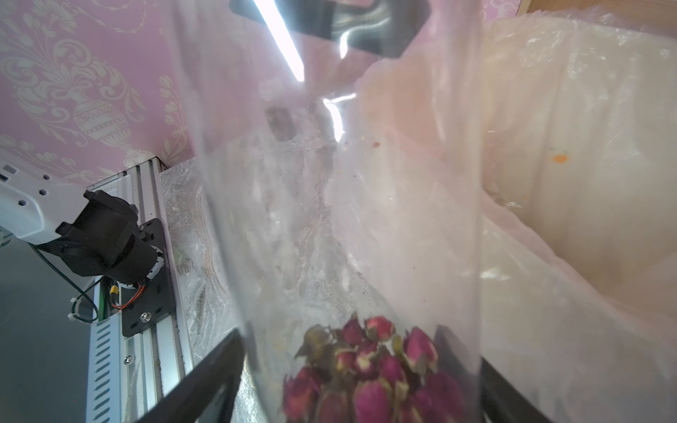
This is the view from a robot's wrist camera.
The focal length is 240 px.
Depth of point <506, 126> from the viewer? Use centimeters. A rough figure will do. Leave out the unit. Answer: 25
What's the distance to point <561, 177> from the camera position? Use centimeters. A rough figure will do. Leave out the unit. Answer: 24
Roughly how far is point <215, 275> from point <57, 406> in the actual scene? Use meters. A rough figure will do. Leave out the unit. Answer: 0.23
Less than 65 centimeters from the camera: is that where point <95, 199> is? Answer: yes
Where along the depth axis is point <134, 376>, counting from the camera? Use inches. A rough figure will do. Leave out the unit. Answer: 12
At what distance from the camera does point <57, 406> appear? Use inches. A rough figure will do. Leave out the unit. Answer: 12
